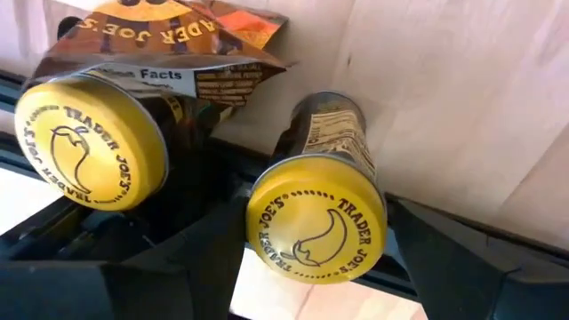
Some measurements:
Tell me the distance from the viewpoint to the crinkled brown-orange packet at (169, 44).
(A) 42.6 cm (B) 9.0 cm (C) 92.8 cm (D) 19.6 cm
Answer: (B) 9.0 cm
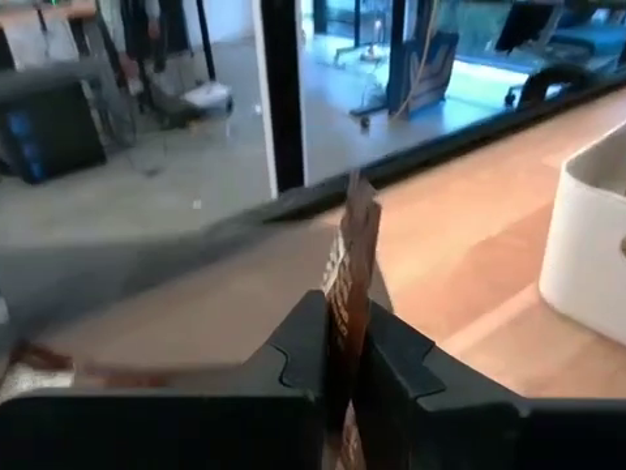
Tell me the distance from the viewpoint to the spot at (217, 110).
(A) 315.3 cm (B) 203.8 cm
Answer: (A) 315.3 cm
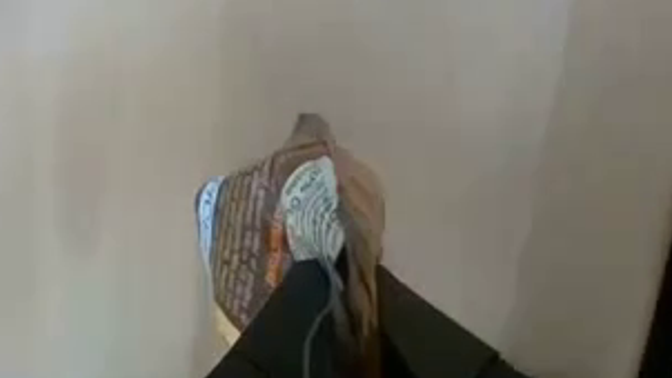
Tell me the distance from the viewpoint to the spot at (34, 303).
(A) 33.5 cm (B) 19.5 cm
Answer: (B) 19.5 cm
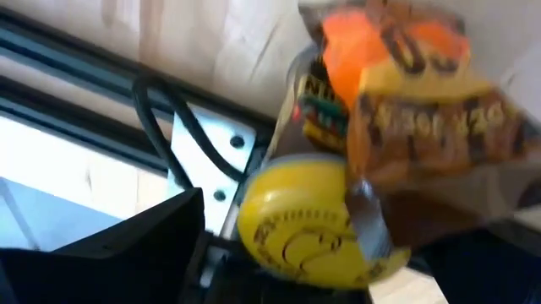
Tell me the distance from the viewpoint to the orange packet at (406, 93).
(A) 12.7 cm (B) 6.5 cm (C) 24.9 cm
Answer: (B) 6.5 cm
